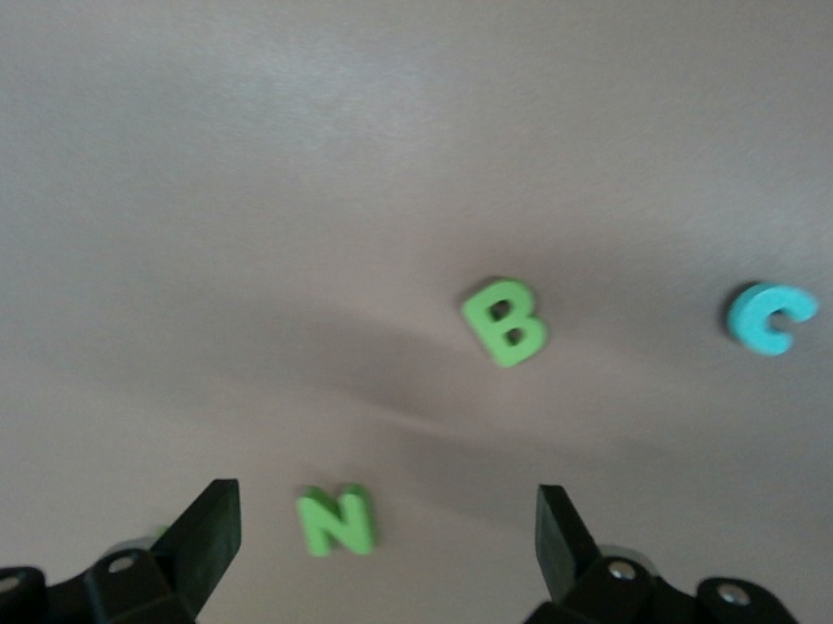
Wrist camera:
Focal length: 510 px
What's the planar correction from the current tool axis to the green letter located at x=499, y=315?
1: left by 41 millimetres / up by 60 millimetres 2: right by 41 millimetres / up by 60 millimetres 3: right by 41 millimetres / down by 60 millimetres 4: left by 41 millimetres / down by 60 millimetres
2
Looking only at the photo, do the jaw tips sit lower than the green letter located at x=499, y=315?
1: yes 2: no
1
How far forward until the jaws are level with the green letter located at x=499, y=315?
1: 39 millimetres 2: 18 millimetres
1
